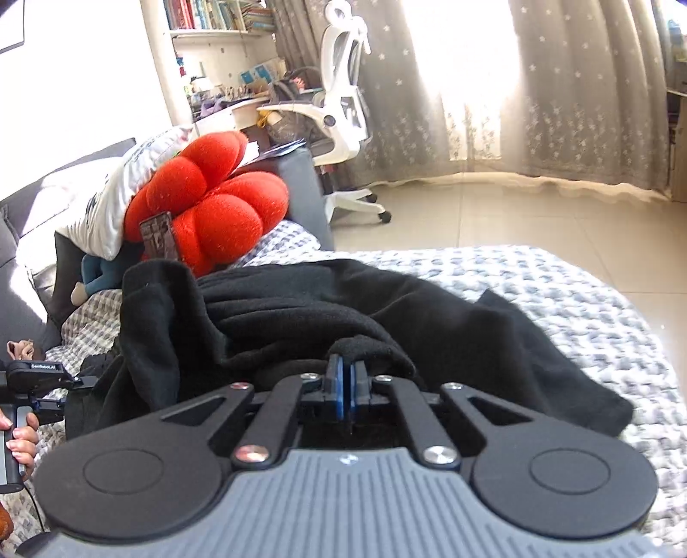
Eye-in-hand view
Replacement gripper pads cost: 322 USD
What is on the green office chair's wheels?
The office chair is white, not green, and nothing can be seen resting on its wheels.
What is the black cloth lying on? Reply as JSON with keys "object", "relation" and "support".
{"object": "black cloth", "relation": "on", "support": "grey and white patterned cover"}
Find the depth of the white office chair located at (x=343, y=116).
121 cm.
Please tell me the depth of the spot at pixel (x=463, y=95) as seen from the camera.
152 cm.
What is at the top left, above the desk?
It is a shelf holding a row of books.
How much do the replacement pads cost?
322 USD
